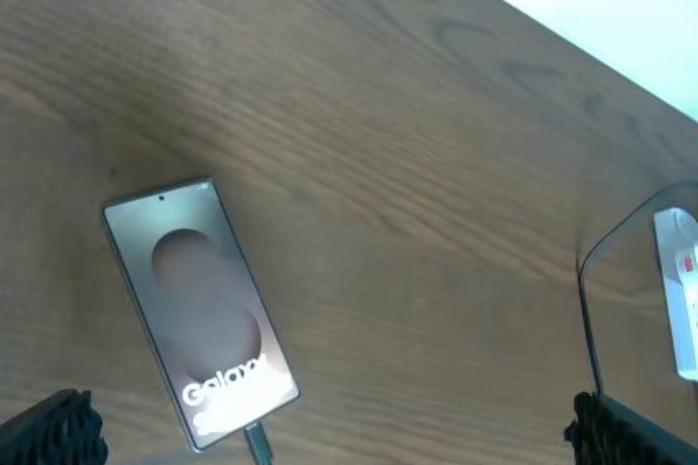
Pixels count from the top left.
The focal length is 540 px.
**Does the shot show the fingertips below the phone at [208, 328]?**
Yes.

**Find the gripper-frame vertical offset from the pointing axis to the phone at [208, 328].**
Down 13.2 cm.

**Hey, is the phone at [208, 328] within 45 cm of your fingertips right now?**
Yes.

